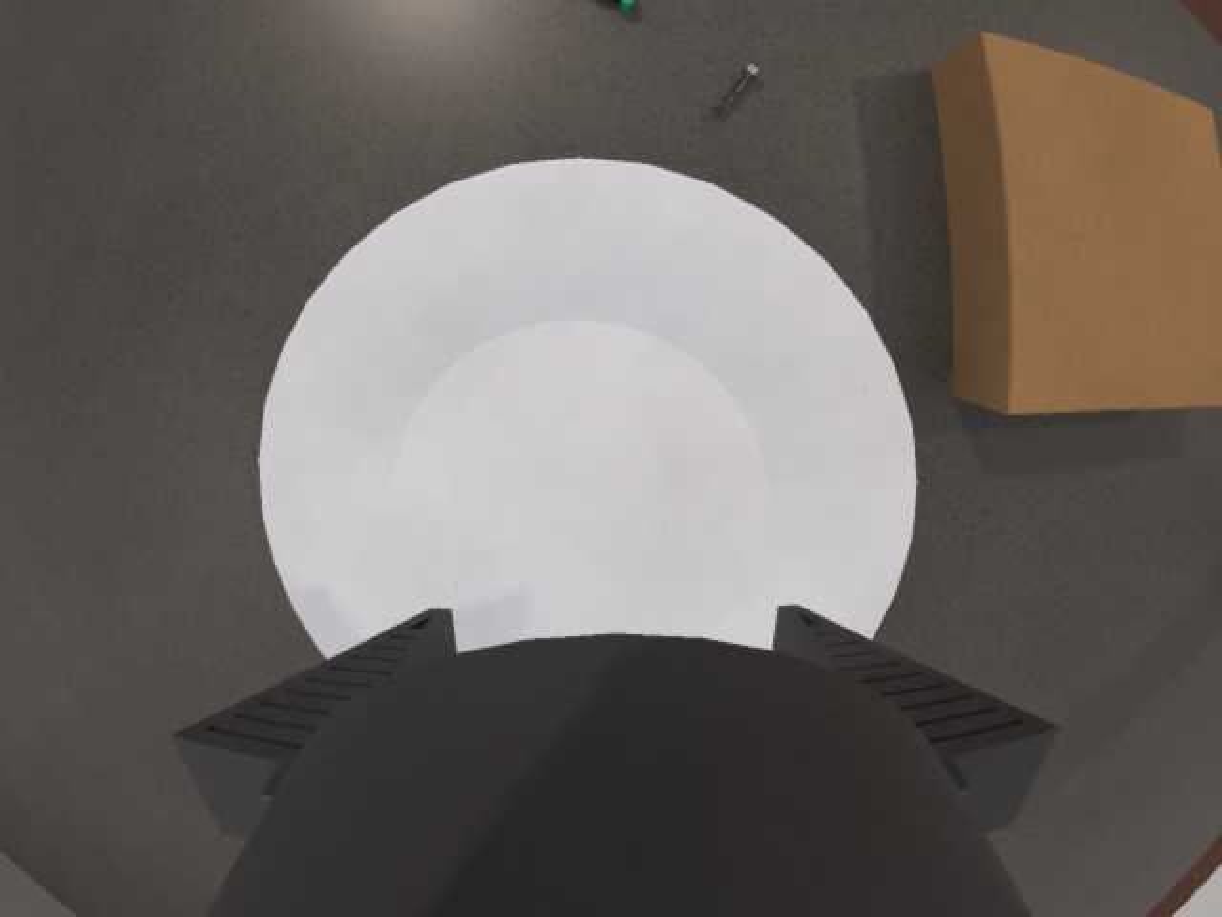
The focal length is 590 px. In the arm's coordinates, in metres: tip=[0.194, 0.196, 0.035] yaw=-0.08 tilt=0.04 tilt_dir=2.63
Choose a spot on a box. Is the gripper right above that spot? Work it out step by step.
Box: at (1077, 234)
Where the gripper would land: (621, 511)
Offset right in the image ≈ 0.144 m
Offset up in the image ≈ 0.100 m
Image right, in the arm's axes = (cos(yaw), sin(yaw)) = (cos(-0.08), sin(-0.08)) = (0.997, -0.080)
Image up, in the arm's axes = (-sin(yaw), cos(yaw)) = (0.080, 0.997)
Move = offset right × image right + offset up × image up = 0.144 × (0.997, -0.080) + 0.100 × (0.080, 0.997) = (0.152, 0.088) m
Goal = tip + move = (0.194, 0.196) + (0.152, 0.088) = (0.346, 0.284) m
Distance to move = √(0.152² + 0.088²) = 0.176 m
Lined up (within 0.02 m)? 0.176 ≥ 0.02, so no
